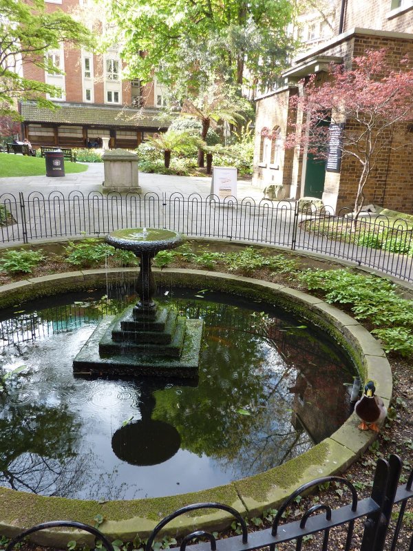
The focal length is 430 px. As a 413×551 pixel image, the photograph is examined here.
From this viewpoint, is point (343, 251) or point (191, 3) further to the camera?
point (191, 3)

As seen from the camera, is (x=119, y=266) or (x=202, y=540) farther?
(x=119, y=266)

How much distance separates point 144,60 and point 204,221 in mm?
17554

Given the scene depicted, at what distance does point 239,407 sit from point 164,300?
3.17 m

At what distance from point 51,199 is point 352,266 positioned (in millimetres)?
9907

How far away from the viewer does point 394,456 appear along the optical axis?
157 cm

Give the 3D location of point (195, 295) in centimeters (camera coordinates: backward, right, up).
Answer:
(-738, -18, -34)

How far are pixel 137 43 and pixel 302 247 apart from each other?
20968 mm

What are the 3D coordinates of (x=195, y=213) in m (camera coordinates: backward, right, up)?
(-13.38, -0.35, 1.92)

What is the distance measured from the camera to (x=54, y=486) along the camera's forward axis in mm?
3178

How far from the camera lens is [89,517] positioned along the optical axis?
257cm

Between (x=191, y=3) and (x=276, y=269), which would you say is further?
(x=191, y=3)

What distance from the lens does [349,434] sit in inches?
135

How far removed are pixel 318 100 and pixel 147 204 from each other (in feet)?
20.4

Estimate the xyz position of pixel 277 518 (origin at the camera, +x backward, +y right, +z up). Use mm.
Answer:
(-1597, 265, -901)

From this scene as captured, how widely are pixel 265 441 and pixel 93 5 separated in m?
35.1

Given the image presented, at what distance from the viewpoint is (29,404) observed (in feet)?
13.7

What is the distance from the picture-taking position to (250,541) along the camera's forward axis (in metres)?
1.61

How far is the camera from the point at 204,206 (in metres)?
15.1

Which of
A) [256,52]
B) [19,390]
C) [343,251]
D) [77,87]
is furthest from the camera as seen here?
[77,87]

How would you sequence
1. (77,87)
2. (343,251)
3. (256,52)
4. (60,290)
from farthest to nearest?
(77,87) → (256,52) → (343,251) → (60,290)

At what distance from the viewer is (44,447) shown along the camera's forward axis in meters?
3.60

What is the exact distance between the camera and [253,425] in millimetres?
3953
